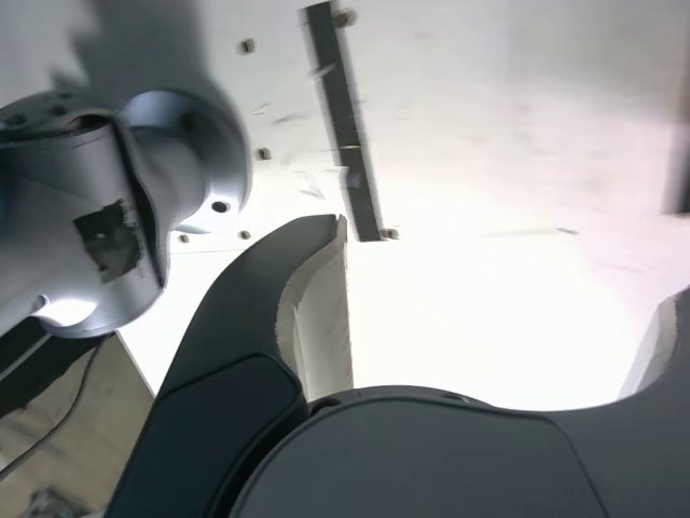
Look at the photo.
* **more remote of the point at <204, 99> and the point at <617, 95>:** the point at <204, 99>
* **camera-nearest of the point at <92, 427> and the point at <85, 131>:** the point at <85, 131>
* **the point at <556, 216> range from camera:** 25.8 cm
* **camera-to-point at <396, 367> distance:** 36.0 cm
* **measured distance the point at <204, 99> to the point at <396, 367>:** 25.6 cm
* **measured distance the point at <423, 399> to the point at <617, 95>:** 23.1 cm
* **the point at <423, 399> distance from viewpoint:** 6.0 cm
